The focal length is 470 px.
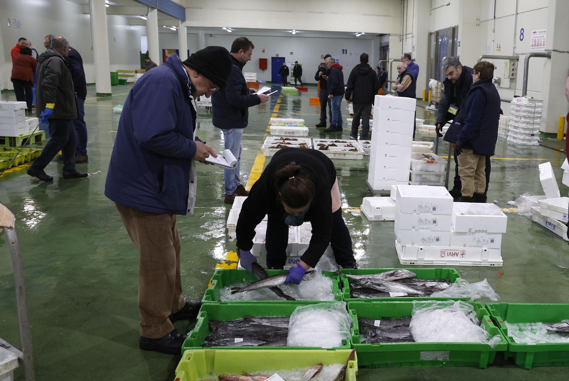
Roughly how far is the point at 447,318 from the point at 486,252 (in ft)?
5.48

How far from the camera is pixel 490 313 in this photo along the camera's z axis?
312 centimetres

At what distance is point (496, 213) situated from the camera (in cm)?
461

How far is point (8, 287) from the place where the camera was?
3801 millimetres

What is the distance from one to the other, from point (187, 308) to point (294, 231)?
1.31 m

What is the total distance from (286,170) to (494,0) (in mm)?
15579

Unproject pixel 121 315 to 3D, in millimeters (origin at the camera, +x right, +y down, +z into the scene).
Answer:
(-1204, 919, 3457)

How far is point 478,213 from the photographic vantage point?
4.70m

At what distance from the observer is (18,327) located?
3.25 metres

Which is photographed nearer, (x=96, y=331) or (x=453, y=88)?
(x=96, y=331)

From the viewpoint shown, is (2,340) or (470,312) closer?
(2,340)

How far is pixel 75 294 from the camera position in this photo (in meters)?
3.73

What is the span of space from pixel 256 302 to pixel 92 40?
1985 cm

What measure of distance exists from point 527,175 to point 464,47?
9982 mm

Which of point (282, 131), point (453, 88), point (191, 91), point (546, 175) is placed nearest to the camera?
point (191, 91)

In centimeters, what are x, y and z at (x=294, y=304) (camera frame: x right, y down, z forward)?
(7, 76, 312)

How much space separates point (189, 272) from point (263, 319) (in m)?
1.29

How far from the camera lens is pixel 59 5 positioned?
23250 millimetres

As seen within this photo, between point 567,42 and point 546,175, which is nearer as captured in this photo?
point 546,175

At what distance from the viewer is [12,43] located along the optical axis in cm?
1928

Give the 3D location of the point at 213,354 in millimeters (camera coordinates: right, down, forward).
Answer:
(-401, 921, 2641)

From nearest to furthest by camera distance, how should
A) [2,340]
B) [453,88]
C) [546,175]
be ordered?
[2,340] < [546,175] < [453,88]

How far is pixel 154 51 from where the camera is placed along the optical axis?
79.2 ft
